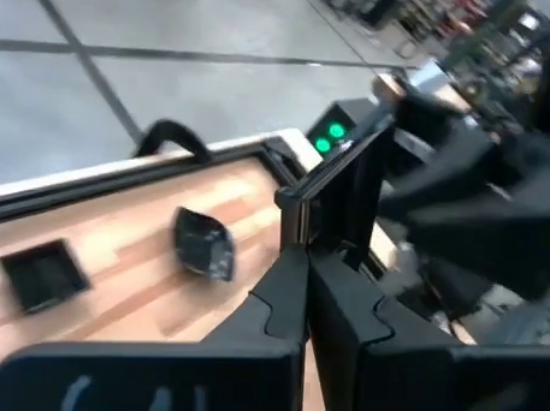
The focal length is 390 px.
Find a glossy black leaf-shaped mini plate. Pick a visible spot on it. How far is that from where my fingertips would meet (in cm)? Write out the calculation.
Where the fingertips would meet: at (310, 266), depth ≈ 11.0 cm
Glossy black leaf-shaped mini plate: at (203, 243), depth ≈ 48.9 cm
Forward = object depth − fingertip depth = 48.9 − 11.0 = 37.9 cm
Right of the fingertips ≈ -9.8 cm
Down from the fingertips ≈ 3.8 cm
Total distance = √(forward² + right² + down²) = √(37.9² + (-9.8)² + 3.8²) = 39.3 cm
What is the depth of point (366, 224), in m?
0.15
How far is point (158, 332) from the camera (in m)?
0.40
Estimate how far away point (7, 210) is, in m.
0.38
